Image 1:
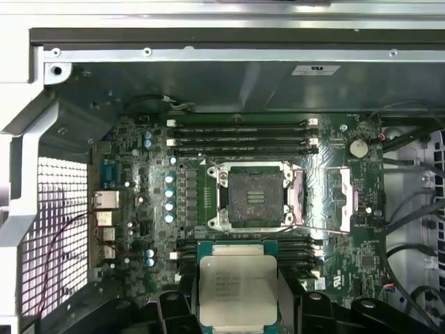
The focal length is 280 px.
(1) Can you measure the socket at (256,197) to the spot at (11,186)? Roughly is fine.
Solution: Somewhere around 21 cm.
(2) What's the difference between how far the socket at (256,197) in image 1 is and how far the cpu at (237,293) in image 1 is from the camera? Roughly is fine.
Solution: 15 cm more distance.
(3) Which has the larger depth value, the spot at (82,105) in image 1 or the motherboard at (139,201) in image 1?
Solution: The motherboard at (139,201) in image 1 is further.
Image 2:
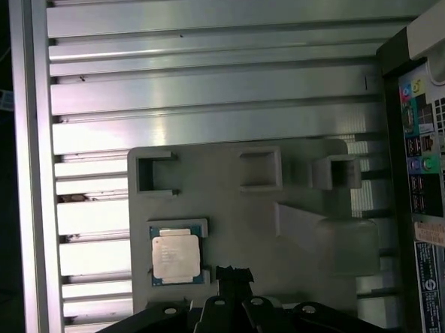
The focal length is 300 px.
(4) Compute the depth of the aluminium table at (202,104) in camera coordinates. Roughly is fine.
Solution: I'd say 30 cm.
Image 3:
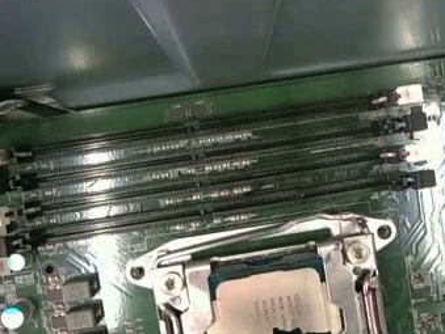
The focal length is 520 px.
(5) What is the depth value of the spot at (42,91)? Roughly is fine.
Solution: The camera is 18 cm from the spot at (42,91).
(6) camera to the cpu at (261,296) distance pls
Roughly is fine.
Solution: Its depth is about 19 cm.
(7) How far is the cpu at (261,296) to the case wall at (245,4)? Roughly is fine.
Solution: ~12 cm
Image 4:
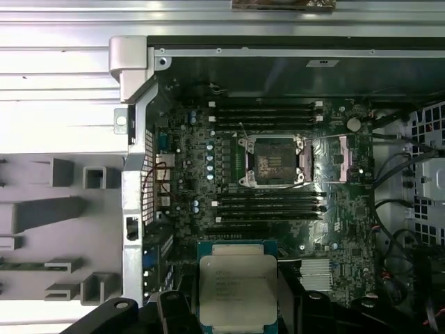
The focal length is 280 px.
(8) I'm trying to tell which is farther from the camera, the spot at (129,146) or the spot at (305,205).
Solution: That would be the spot at (305,205).
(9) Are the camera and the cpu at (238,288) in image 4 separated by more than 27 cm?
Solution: no
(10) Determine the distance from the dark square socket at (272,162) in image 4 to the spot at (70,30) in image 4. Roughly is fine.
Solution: Around 36 cm.
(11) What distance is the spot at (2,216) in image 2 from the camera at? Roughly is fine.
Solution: 106 cm, roughly.
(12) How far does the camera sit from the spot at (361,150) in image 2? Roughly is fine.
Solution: That's 31 cm.
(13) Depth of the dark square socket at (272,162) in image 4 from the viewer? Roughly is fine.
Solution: I'd say 39 cm.
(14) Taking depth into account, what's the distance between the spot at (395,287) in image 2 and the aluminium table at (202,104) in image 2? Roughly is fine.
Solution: roughly 27 cm
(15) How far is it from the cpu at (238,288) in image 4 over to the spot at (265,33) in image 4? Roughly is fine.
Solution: That's roughly 39 cm.
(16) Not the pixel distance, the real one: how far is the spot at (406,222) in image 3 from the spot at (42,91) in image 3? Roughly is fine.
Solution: Close to 14 cm.
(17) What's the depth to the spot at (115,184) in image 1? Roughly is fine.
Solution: I'd estimate 29 cm.
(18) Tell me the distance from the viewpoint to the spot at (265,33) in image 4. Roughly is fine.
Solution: Somewhere near 42 cm.
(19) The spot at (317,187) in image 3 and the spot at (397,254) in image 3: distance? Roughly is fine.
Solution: About 4 cm, straight-line.
